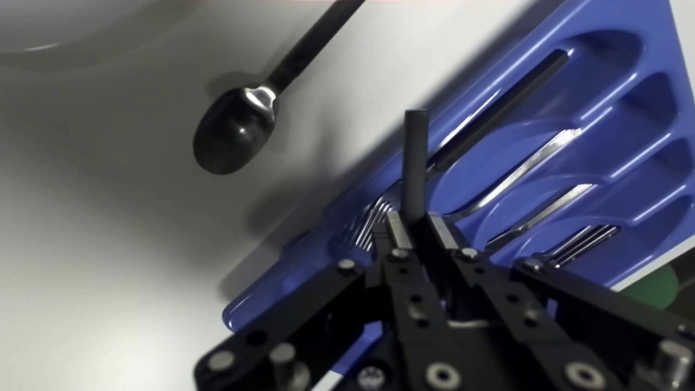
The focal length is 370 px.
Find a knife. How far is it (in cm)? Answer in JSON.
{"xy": [415, 160], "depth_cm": 16.3}
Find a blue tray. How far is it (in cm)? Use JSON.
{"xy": [654, 38], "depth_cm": 21.3}
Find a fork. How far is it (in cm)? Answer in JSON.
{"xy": [500, 111], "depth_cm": 25.8}
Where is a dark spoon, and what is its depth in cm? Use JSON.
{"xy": [236, 131], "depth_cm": 22.2}
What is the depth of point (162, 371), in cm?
36.3
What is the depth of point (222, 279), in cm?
31.2
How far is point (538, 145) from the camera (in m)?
0.29
